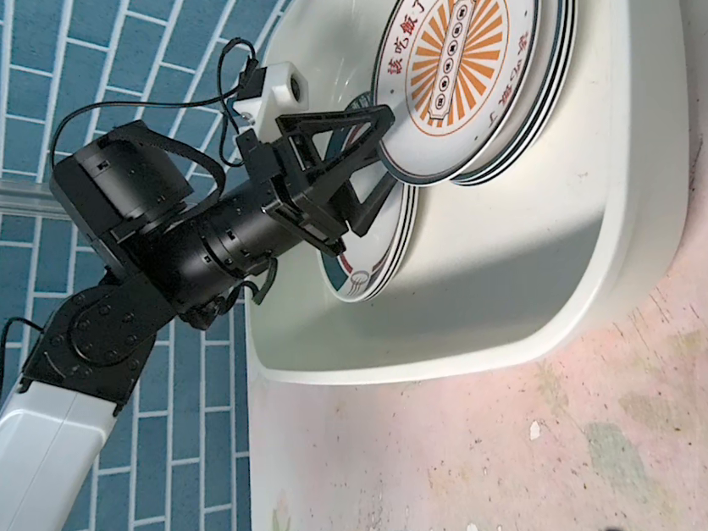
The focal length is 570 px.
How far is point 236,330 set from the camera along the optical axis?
3.126ft

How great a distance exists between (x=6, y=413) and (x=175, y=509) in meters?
0.507

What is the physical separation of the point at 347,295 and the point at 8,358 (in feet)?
1.639

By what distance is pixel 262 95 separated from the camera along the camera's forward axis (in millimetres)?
428

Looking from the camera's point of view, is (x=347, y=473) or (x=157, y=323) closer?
(x=157, y=323)

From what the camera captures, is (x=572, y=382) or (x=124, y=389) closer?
(x=572, y=382)

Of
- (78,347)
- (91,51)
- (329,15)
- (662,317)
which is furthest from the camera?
(91,51)

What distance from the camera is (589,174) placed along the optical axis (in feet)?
1.067

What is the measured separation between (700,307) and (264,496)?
25.32 inches

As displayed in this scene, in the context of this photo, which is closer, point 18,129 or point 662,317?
point 662,317

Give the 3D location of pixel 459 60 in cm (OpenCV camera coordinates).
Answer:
(7.9, -14.0, 40.5)

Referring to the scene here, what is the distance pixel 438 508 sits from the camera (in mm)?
452

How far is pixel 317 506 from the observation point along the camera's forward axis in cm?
64.4

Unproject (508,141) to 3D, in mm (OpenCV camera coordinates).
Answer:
(103, -76, 361)

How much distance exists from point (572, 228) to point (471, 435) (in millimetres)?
168

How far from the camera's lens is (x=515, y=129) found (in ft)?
1.160

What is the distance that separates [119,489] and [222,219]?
53.3cm

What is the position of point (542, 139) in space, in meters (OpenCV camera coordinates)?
(0.127, -0.079, 0.363)

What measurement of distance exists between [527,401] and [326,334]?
24.7 cm

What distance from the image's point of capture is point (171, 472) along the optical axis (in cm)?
86.1

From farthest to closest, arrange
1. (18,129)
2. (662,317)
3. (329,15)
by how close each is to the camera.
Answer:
(18,129), (329,15), (662,317)

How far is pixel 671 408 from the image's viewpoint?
272 mm

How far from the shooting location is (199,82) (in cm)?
71.6
